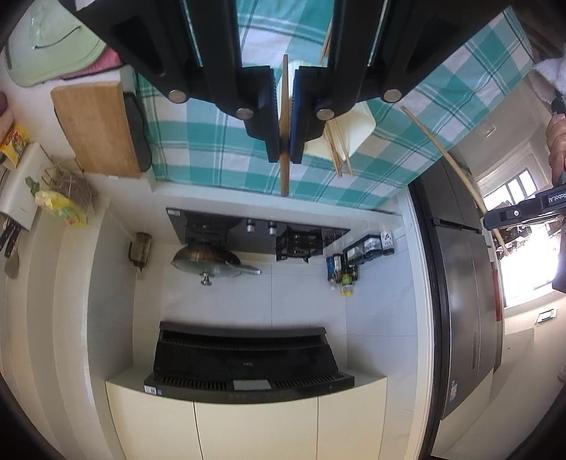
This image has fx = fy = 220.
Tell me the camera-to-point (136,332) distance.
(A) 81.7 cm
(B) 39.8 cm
(A)
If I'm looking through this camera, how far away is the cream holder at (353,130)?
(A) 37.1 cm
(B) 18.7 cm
(A)
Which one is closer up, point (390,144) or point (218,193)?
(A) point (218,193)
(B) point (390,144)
(B)
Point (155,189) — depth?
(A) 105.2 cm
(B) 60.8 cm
(B)
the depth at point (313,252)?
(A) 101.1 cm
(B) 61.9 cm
(A)
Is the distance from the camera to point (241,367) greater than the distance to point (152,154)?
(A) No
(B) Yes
(B)
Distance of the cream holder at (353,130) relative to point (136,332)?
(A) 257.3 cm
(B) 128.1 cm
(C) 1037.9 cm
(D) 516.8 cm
(B)
